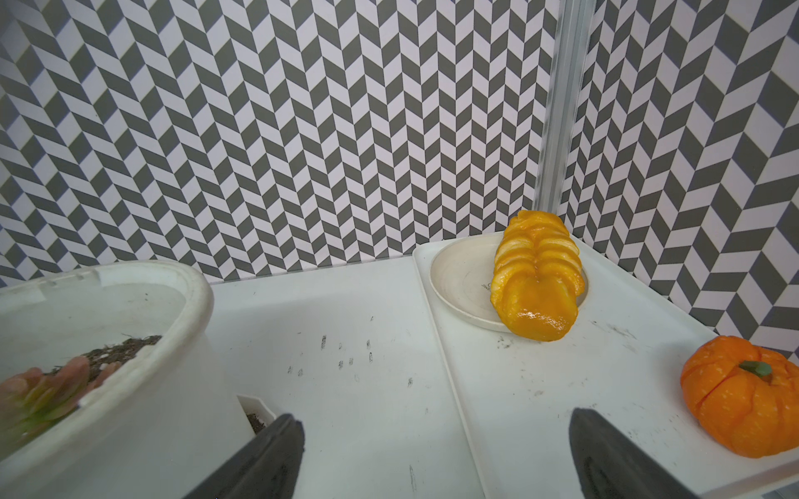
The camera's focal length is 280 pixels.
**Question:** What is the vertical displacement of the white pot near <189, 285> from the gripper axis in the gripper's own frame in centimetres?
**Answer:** up 0.4 centimeters

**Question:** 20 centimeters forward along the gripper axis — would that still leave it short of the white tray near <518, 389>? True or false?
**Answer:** false

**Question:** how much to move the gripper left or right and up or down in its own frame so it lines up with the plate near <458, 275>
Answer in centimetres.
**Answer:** right 6.0 centimeters; down 11.9 centimeters

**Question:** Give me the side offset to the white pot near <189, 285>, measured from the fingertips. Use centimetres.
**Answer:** left 13.1 centimeters

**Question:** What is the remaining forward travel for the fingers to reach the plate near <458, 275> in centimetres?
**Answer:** about 30.2 centimeters

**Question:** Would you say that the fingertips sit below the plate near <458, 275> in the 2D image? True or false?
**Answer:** true

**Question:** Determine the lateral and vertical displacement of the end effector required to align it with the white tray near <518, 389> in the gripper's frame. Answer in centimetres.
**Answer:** right 9.1 centimeters; down 12.6 centimeters

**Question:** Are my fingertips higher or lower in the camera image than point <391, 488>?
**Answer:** higher

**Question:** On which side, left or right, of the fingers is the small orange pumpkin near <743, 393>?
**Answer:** right

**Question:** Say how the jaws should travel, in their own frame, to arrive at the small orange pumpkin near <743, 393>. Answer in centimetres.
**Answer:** right 22.5 centimeters; down 7.5 centimeters; forward 7.3 centimeters

